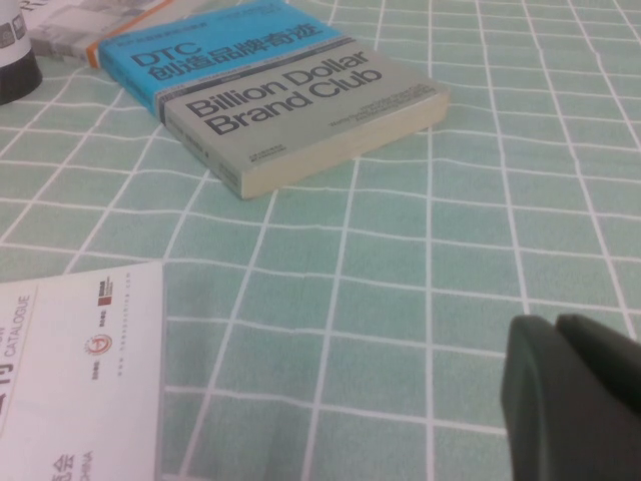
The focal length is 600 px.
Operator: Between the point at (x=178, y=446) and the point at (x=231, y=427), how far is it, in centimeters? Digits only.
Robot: 2
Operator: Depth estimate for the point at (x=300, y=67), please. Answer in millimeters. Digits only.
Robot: 431
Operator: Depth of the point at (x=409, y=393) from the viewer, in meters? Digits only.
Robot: 0.25
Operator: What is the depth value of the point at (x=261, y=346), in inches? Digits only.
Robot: 11
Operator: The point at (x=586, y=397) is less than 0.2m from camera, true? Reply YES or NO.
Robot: YES
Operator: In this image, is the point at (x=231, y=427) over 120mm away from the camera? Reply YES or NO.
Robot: YES
